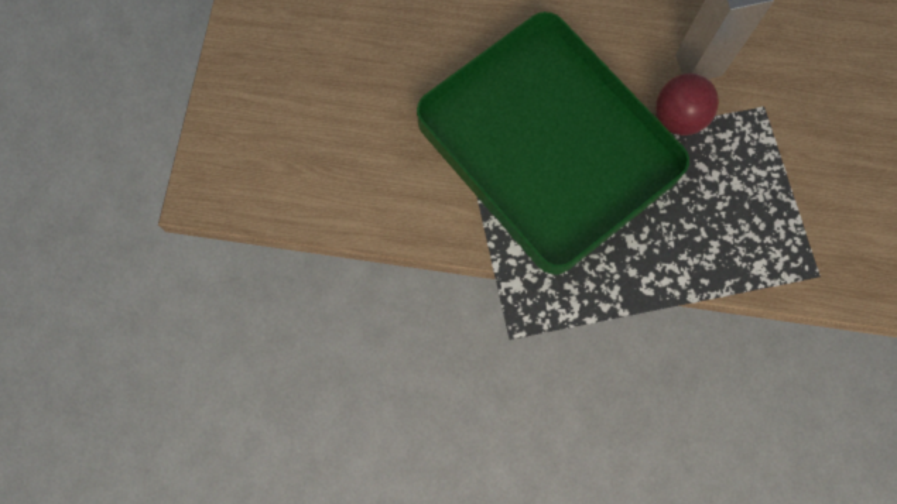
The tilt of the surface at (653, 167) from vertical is 90°.
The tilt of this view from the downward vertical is 18°.
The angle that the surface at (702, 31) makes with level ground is 90°.
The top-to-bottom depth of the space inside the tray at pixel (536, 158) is 3 cm.
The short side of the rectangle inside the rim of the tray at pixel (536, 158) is 22 cm.
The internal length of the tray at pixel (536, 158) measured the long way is 27 cm.
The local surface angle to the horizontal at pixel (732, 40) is 90°.
